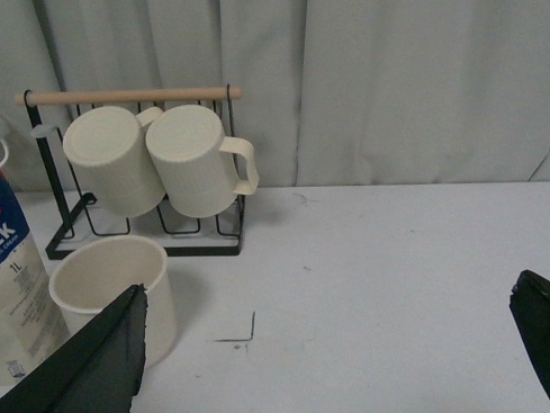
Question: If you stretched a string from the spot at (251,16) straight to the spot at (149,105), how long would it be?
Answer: 5.8 in

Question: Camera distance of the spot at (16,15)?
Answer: 18.7 in

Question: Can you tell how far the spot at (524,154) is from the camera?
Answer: 23.2 in

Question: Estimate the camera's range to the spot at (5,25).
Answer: 18.9 in

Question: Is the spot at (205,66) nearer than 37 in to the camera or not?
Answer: yes

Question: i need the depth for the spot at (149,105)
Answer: 19.1 in

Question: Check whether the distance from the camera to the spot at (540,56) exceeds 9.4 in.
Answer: yes

